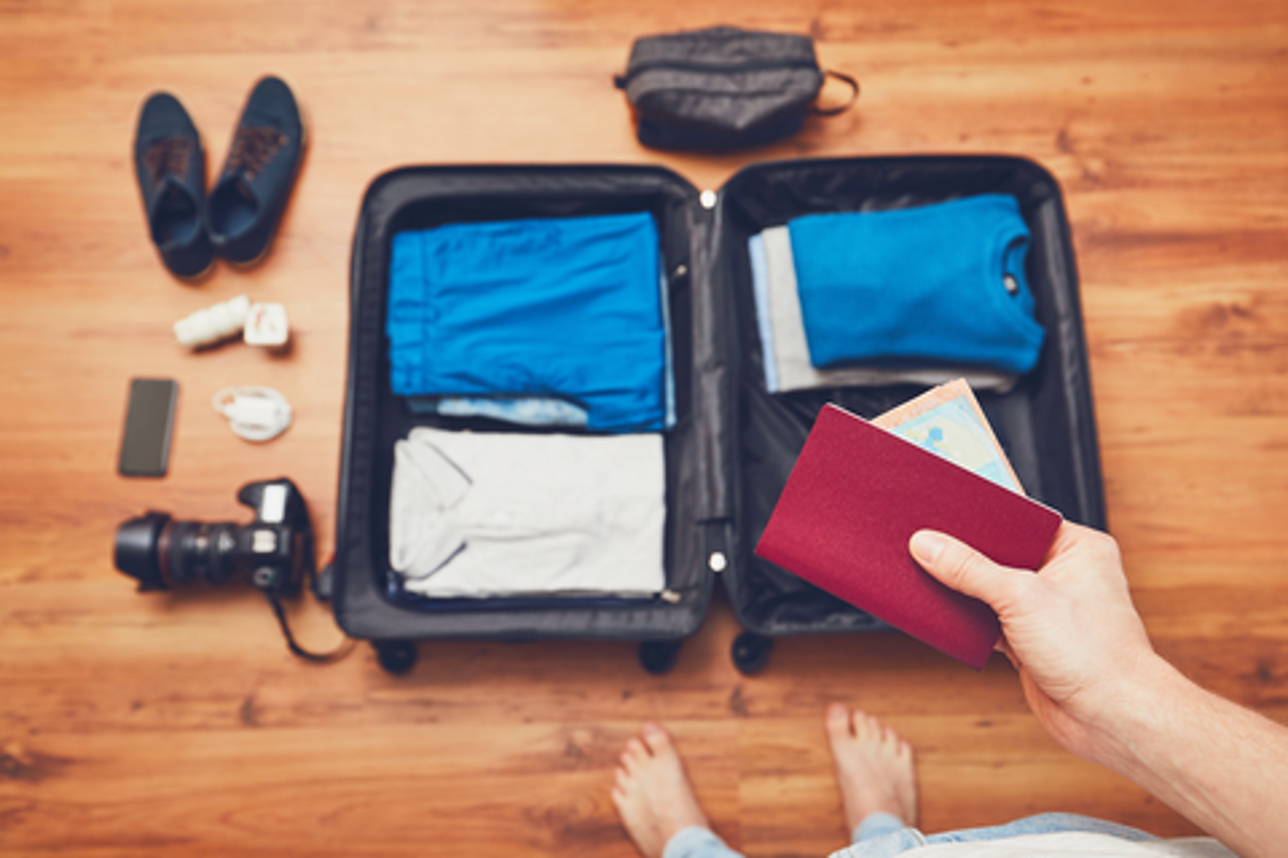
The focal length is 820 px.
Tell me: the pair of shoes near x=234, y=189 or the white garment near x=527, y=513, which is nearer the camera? white garment
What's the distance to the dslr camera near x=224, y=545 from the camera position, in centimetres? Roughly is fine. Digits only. 107
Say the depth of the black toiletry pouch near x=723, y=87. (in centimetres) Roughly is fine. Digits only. 117
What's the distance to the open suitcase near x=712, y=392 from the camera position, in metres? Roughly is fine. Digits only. 1.08
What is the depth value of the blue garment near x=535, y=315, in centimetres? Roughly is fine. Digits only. 110
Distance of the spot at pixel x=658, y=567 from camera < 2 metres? Yes
